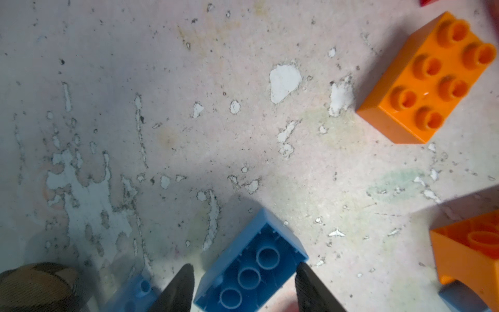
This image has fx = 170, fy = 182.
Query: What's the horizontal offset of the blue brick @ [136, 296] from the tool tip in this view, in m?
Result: I'd say 0.069 m to the left.
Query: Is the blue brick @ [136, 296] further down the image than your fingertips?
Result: Yes.
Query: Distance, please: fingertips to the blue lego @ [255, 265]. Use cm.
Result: 0.7 cm in a straight line.
